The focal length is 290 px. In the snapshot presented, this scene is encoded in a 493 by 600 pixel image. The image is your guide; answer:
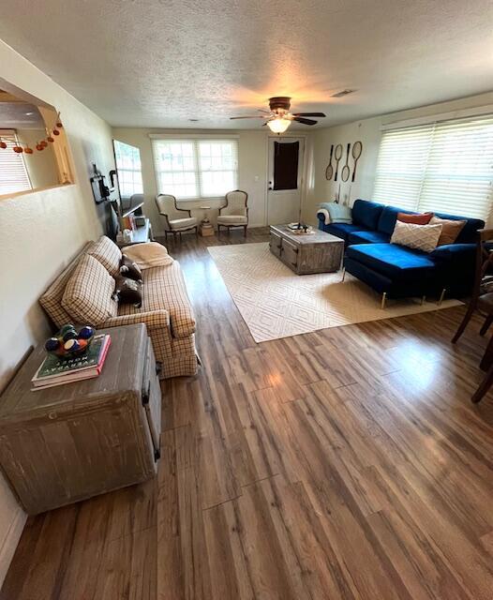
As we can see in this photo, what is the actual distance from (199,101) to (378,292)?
315 cm

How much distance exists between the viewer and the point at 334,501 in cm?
142

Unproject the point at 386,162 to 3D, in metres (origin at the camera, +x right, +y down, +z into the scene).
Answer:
(2.36, -2.32, 4.82)

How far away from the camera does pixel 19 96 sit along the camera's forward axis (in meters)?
2.08

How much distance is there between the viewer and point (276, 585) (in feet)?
3.71

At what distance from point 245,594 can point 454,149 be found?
4.87 meters

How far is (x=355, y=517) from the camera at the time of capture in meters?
1.35

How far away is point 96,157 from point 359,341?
406cm

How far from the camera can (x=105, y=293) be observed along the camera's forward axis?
2131 millimetres

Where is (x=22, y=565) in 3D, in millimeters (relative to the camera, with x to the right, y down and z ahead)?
(-940, 1113, 1197)

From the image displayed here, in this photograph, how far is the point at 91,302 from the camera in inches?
73.9

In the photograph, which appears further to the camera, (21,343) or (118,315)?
(118,315)

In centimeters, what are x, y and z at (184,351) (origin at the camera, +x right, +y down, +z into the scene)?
(-48, 39, 218)

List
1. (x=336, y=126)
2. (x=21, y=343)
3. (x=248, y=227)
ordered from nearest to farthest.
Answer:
(x=21, y=343) → (x=336, y=126) → (x=248, y=227)

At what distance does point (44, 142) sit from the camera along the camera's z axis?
2268 mm

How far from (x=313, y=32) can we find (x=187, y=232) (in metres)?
5.52

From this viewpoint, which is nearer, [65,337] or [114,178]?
[65,337]

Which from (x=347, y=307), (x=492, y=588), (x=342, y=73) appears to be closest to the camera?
(x=492, y=588)

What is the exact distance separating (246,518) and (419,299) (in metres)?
3.20

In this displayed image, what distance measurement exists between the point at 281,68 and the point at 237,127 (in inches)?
156

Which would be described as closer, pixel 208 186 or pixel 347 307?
pixel 347 307

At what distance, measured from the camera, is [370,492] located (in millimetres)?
1449

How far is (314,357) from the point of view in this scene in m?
2.48
